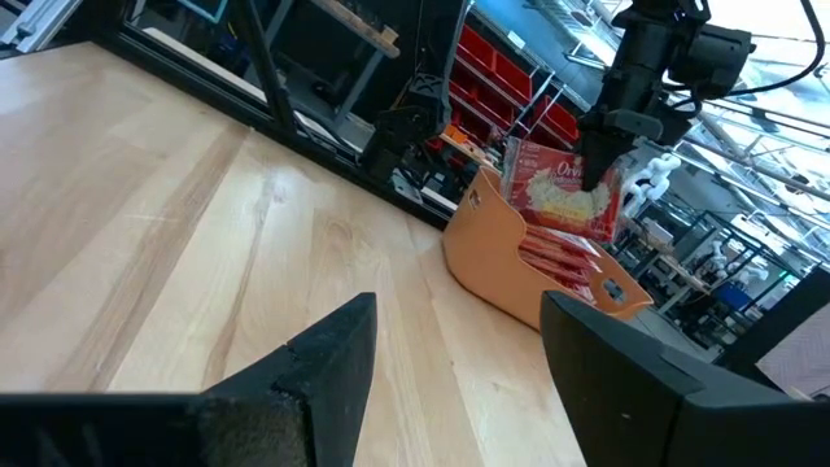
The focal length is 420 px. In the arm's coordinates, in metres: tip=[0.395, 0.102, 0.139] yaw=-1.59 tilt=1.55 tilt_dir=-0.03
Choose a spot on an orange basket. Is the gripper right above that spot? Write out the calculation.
Orange basket: pixel (485, 228)
Going straight down, the gripper lands: below the picture
Error right in the picture ~ 0.120 m
Error up in the picture ~ 0.364 m
Picture right, in the arm's axes = (cos(yaw), sin(yaw)) = (cos(-1.59), sin(-1.59)) = (-0.019, -1.000)
Picture up, in the arm's axes = (-sin(yaw), cos(yaw)) = (1.000, -0.019)
Move = error right * picture right + error up * picture up = 0.120 * (-0.019, -1.000) + 0.364 * (1.000, -0.019) = (0.362, -0.127) m
New position = tip + move = (0.395, 0.102) + (0.362, -0.127) = (0.757, -0.025) m
Distance to move = sqrt(0.362**2 + (-0.127)**2) = 0.384 m
Lined up (within 0.02 m)? 0.384 >= 0.02, so no
